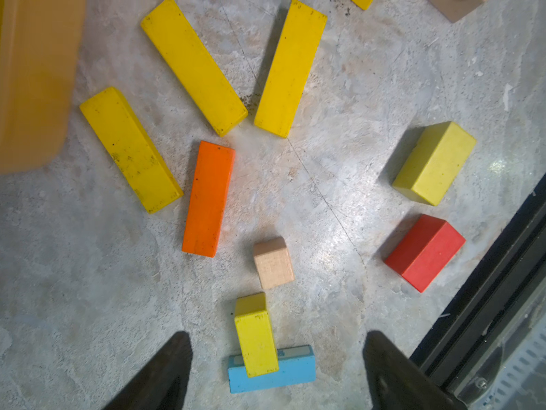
If this photo were flipped horizontally, left to right, would the orange bar be on the right or left side of the red brick at (425, 252)?
Right.
Which way should the camera turn, left or right, for the red brick at (425, 252) to leave the frame before whatever is at the centre of the current view does?
Left.
If the orange bar is going to bump into the blue block at (295, 372) by moving sideways, it has to move which way in the picture, right or left?
Right.
Discarding the one that sits higher in the picture, which of the yellow bars or the blue block at (295, 372) is kept?
The blue block.
If I tell a helper to swap the yellow bars with the blue block at (295, 372), in which direction would they carry the yellow bars across the image, left or right?
Right.
